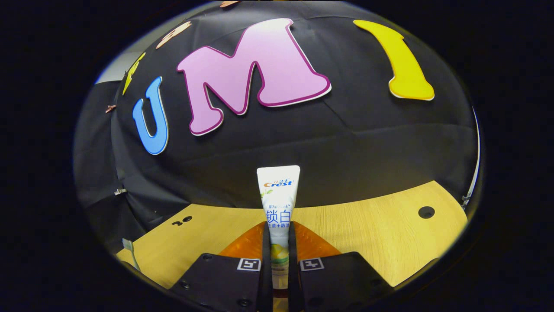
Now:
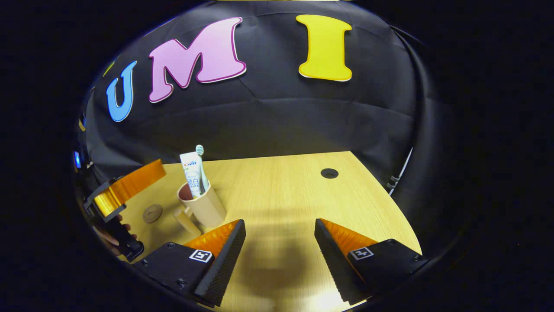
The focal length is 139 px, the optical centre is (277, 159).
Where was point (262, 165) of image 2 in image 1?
[352, 214]
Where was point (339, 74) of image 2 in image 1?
[426, 92]
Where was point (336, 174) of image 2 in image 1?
[432, 212]
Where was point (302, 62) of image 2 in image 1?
[389, 78]
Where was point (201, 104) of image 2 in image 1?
[269, 139]
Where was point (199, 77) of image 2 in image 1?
[262, 98]
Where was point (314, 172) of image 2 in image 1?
[412, 214]
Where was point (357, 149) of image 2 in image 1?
[441, 176]
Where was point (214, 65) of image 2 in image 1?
[283, 80]
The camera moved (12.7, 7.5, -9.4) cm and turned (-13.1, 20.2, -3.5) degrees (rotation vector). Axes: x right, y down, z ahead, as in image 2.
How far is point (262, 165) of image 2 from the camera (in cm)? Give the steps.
In image 1: (352, 214)
Lens distortion: too large to triangulate
Depth ~ 50.1 cm
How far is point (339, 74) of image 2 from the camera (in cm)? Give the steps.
In image 1: (426, 92)
Lens distortion: too large to triangulate
Depth ~ 31.6 cm
